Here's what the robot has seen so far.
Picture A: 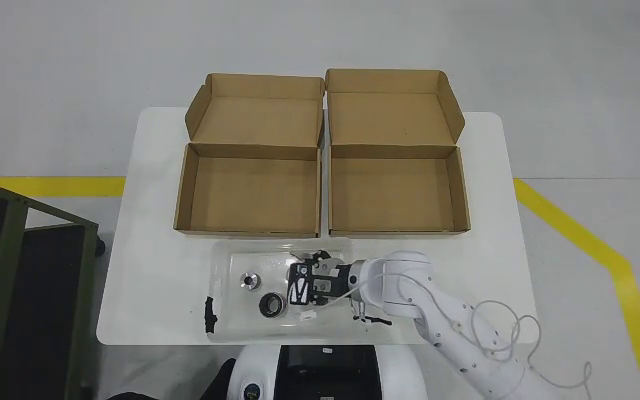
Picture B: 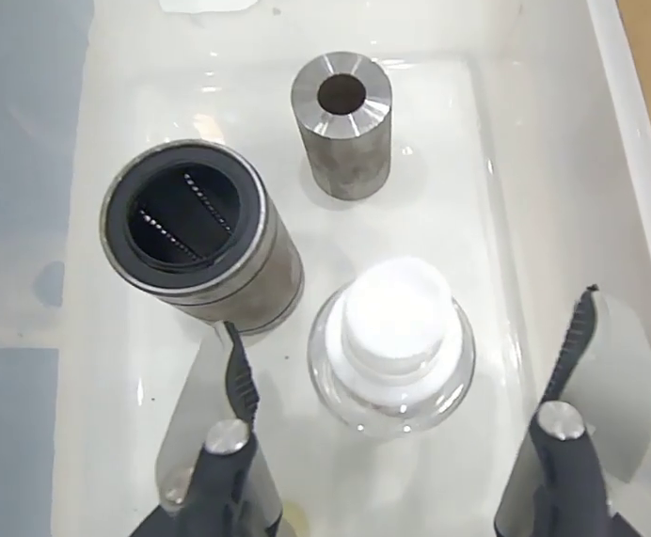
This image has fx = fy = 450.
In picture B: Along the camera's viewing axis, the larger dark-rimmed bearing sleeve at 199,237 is 0.183 meters out.
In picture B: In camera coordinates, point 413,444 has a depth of 0.183 meters.
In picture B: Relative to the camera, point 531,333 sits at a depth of 0.189 meters.
